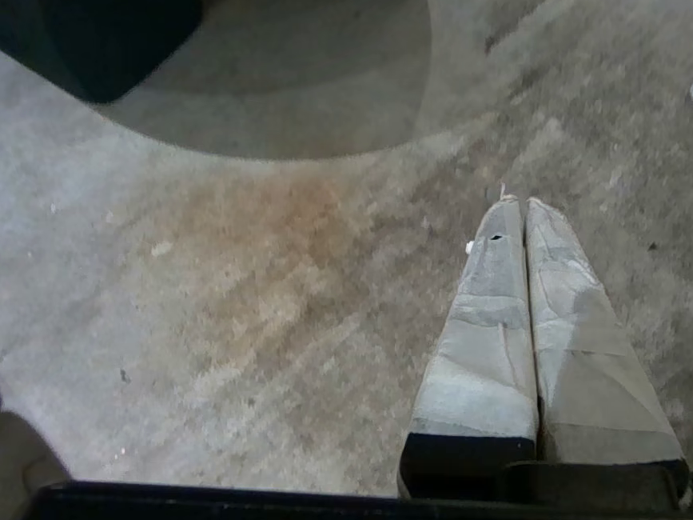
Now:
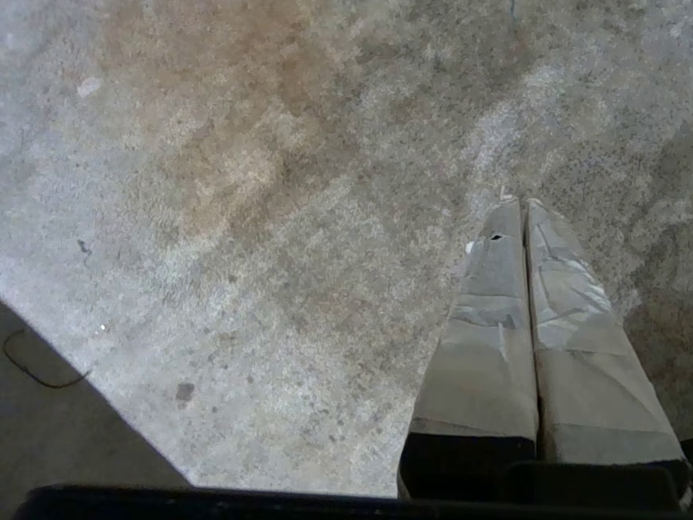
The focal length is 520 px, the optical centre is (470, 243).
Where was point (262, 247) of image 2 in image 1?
[281, 373]
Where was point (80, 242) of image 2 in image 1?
[122, 372]
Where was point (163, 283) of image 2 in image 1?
[188, 407]
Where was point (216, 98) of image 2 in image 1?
[259, 256]
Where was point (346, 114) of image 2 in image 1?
[360, 267]
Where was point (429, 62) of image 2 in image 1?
[425, 230]
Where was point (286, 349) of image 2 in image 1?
[291, 468]
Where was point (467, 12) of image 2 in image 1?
[453, 197]
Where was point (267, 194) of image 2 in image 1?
[291, 328]
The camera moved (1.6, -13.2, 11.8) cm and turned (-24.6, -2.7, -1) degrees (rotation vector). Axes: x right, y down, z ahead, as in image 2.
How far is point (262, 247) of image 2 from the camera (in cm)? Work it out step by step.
Match in image 1: (281, 373)
Lens distortion: small
Corrected for the turn = (281, 373) rotated by (24.6, 2.7, 1) degrees = (310, 143)
Disparity in y = 143 - 247 = -104 px
Pixels from centre = 143 - 243 = -100 px
Depth = (focal length · move down - pixels from centre · move ahead) / disparity = (520 · (-13.2) - (-100) · 11.8) / (-104) = (-6864 - (-1180)) / (-104) = -5684 / (-104) = 54.7 cm
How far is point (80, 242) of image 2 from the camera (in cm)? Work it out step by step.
Match in image 1: (122, 372)
Lens distortion: small
Corrected for the turn = (122, 372) rotated by (24.6, 2.7, 1) degrees = (159, 139)
Disparity in y = 139 - 242 = -103 px
Pixels from centre = 139 - 243 = -104 px
Depth = (focal length · move down - pixels from centre · move ahead) / disparity = (520 · (-13.2) - (-104) · 11.8) / (-103) = (-6864 - (-1227.2)) / (-103) = -5636.8 / (-103) = 54.7 cm
